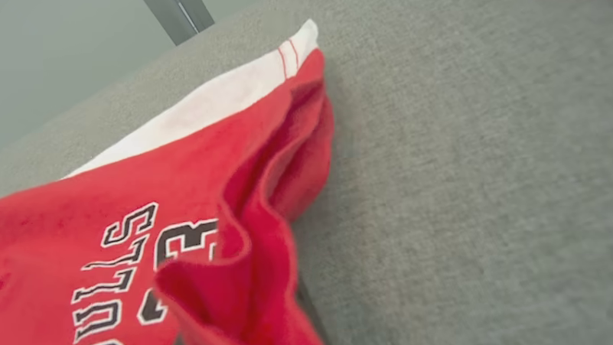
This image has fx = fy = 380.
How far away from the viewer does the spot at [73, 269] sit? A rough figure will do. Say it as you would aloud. one hundred twenty-three millimetres
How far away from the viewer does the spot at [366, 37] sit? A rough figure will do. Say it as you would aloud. one hundred seventy-seven millimetres
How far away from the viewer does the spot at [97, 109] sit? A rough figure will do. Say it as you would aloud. two hundred sixty-one millimetres
